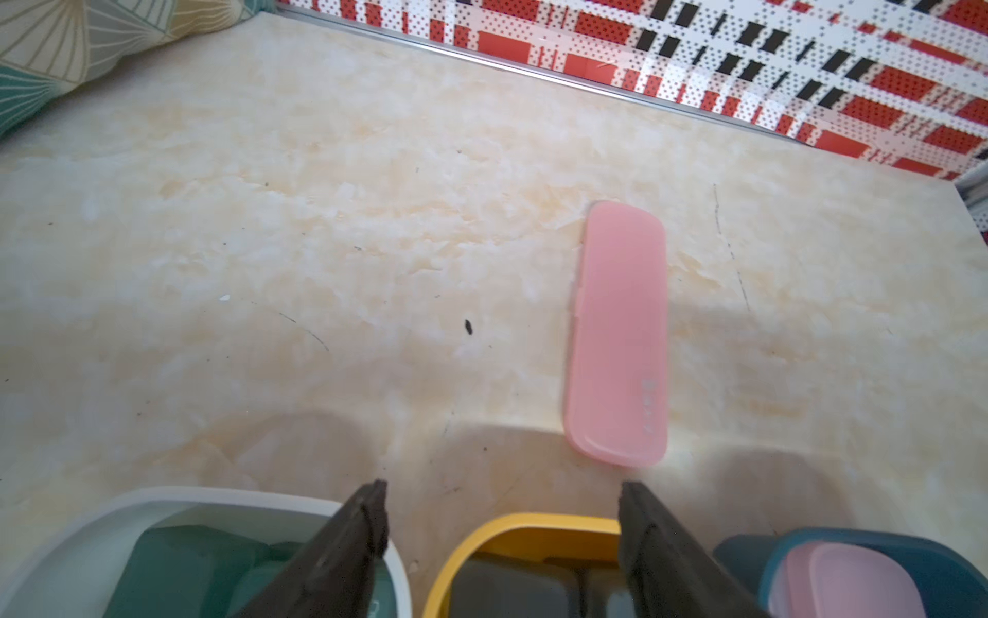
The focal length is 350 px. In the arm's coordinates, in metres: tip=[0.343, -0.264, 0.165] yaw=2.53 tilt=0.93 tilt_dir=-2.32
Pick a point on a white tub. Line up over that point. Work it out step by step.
White tub: at (91, 556)
Going straight down, the gripper lands at: (457, 492)
Error right in the image ~ -0.163 m
Error up in the image ~ -0.022 m
Image right, in the arm's axes = (cos(yaw), sin(yaw)) = (cos(2.53), sin(2.53)) = (-0.819, 0.574)
Image up, in the arm's axes = (-sin(yaw), cos(yaw)) = (-0.574, -0.819)
Move = error right * image right + error up * image up = -0.163 * (-0.819, 0.574) + (-0.022) * (-0.574, -0.819) = (0.146, -0.076) m
Goal = tip + move = (0.343, -0.264) + (0.146, -0.076) = (0.489, -0.340) m
Length of the move = sqrt(0.146**2 + (-0.076)**2) = 0.165 m
Already lined up (within 0.02 m)? 0.165 >= 0.02, so no
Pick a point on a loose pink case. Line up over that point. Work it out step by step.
Loose pink case: at (617, 337)
Going straight down, the gripper lands at: (457, 492)
Error right in the image ~ 0.121 m
Error up in the image ~ 0.103 m
Image right, in the arm's axes = (cos(yaw), sin(yaw)) = (cos(2.53), sin(2.53)) = (-0.819, 0.574)
Image up, in the arm's axes = (-sin(yaw), cos(yaw)) = (-0.574, -0.819)
Move = error right * image right + error up * image up = 0.121 * (-0.819, 0.574) + 0.103 * (-0.574, -0.819) = (-0.158, -0.015) m
Goal = tip + move = (0.343, -0.264) + (-0.158, -0.015) = (0.185, -0.279) m
Length of the move = sqrt((-0.158)**2 + (-0.015)**2) = 0.159 m
Already lined up (within 0.02 m)? 0.159 >= 0.02, so no
